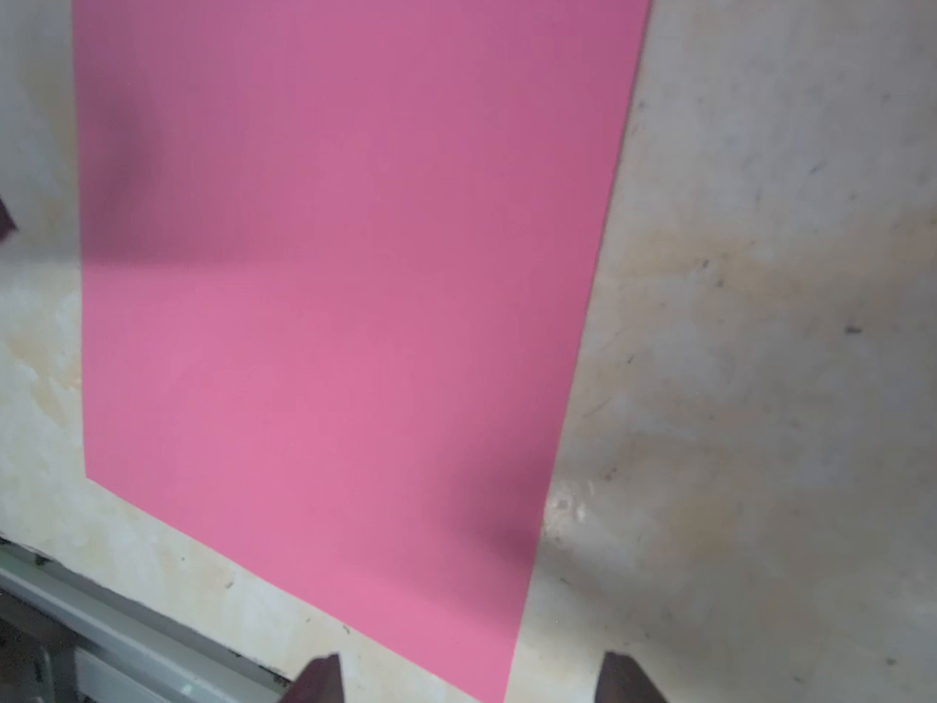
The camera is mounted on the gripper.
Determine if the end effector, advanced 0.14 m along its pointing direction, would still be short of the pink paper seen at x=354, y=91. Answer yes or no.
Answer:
No.
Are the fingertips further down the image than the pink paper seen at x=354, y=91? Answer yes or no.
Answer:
Yes.
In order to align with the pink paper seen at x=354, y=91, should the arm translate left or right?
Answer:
left
